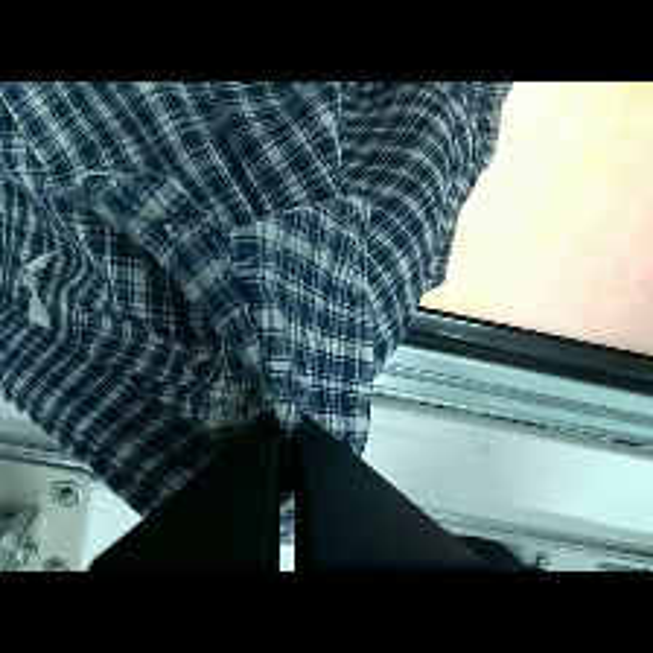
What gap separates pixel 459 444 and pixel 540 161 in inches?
7.61

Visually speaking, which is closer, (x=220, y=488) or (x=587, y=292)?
(x=220, y=488)

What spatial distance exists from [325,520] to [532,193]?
1.138ft

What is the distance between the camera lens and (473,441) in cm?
46.7

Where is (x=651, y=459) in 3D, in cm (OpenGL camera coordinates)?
(25.9, -6.8, -47.2)

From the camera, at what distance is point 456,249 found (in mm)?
412

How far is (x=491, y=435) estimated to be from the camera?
0.465 metres

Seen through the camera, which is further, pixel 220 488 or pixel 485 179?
pixel 485 179

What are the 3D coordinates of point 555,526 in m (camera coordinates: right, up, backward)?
(0.202, -0.122, -0.497)

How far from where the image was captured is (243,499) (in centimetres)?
11.3

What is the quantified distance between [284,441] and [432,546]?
5.0cm

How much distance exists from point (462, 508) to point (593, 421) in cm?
11.0

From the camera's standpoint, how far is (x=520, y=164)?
39.0 centimetres

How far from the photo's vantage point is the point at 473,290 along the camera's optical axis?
422mm

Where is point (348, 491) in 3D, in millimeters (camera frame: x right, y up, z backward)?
(11, -22, -115)

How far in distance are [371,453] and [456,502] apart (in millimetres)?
77

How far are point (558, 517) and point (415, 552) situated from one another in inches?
17.53

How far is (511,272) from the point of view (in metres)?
0.417

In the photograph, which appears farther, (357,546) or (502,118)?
(502,118)

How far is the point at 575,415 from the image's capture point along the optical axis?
1.503ft

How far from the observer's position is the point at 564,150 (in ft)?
1.269
